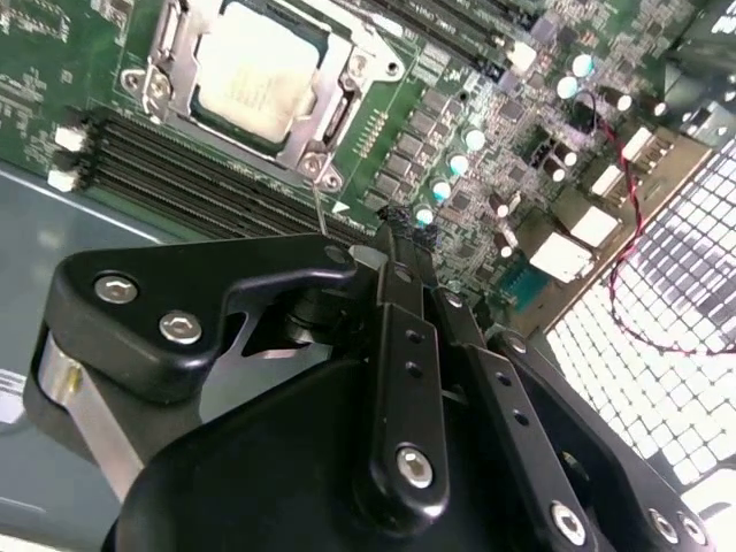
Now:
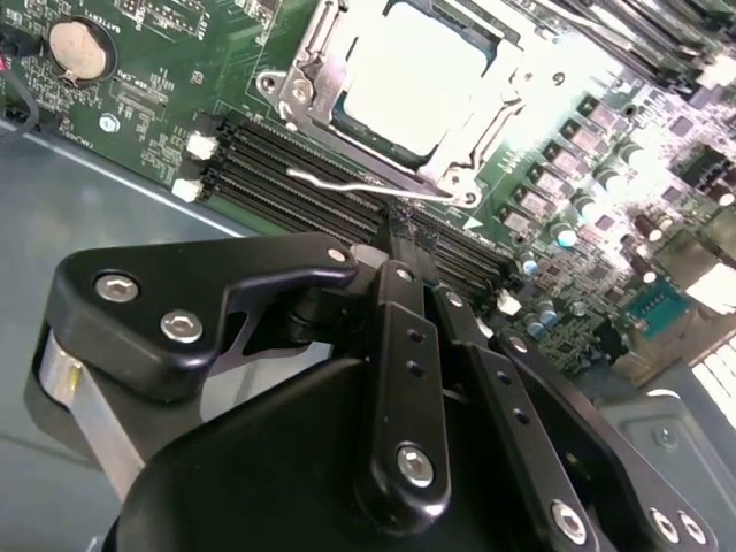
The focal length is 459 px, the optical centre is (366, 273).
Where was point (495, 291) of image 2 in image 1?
hidden
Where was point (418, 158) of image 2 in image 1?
[274, 145]
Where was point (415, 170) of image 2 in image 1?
[274, 157]
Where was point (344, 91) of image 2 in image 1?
[197, 85]
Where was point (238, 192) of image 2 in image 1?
[116, 183]
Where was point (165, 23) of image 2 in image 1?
[29, 27]
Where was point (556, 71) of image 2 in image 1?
[389, 62]
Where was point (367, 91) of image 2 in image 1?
[217, 84]
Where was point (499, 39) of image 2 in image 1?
[328, 34]
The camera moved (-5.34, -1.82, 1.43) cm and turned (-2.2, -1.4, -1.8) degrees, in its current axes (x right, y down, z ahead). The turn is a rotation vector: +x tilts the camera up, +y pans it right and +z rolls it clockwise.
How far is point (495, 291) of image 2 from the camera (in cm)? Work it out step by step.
Same point in image 1: hidden, so can't triangulate
Estimated depth ≈ 21.1 cm
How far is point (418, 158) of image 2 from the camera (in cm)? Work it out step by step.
Same point in image 1: (274, 145)
Lens distortion: small
Corrected for the turn = (274, 145) rotated by (2.2, 1.4, 1.8) degrees = (289, 124)
Disparity in x = 289 - 418 = -129 px
Pixels from centre = 289 - 366 = -77 px
Depth = (focal length * move right - pixels from centre * move ahead) / disparity = (459 * (-5.34) - (-77) * 1.43) / (-129) = (-2451.06 - (-110.11)) / (-129) = -2340.95 / (-129) = 18.1 cm
